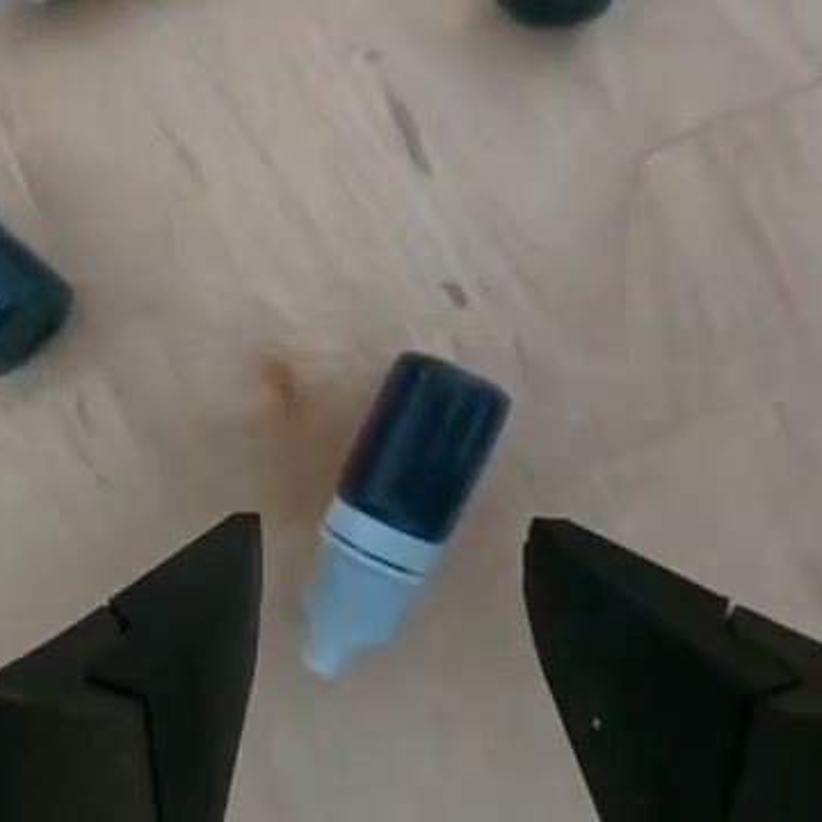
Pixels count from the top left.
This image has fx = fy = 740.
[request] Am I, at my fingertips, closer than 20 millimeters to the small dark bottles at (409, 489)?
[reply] Yes.
